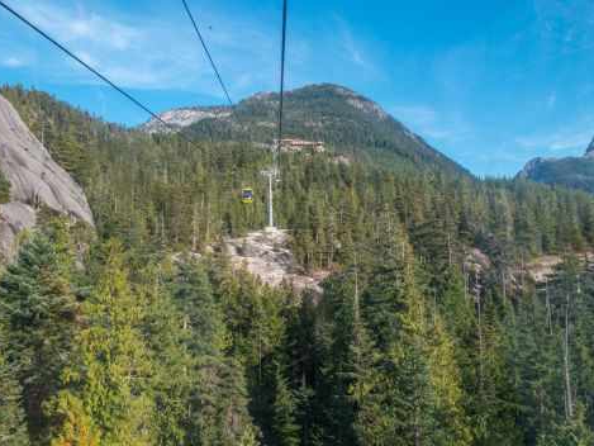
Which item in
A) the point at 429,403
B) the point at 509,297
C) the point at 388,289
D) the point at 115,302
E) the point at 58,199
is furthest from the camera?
the point at 509,297

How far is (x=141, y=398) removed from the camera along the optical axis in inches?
762

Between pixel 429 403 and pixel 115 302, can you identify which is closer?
pixel 115 302

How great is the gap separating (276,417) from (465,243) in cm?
4684

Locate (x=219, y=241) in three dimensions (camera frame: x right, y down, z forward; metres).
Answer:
(-13.33, 3.19, 74.37)

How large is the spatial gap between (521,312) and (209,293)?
34860 millimetres

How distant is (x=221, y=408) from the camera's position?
30568 mm

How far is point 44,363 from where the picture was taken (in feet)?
75.0

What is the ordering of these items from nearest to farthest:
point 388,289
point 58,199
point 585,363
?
point 388,289, point 585,363, point 58,199

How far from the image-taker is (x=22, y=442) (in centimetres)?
1774

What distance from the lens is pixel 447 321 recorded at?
41.0 metres

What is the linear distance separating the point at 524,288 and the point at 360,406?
5517cm

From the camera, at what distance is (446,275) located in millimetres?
51182

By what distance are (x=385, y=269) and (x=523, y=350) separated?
15220mm

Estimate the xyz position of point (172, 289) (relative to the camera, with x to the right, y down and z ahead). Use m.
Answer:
(-9.70, 5.20, 33.62)

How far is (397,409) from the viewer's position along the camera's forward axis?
25136 mm

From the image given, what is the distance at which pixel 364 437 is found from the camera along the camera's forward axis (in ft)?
85.6

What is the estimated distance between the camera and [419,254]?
61807 millimetres

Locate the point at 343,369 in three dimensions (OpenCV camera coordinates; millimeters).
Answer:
(3604, 11256, 33223)

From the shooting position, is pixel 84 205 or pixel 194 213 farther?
pixel 194 213

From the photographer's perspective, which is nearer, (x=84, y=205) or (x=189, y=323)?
(x=189, y=323)

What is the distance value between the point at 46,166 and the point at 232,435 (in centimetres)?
4949

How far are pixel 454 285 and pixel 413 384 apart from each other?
88.9 feet
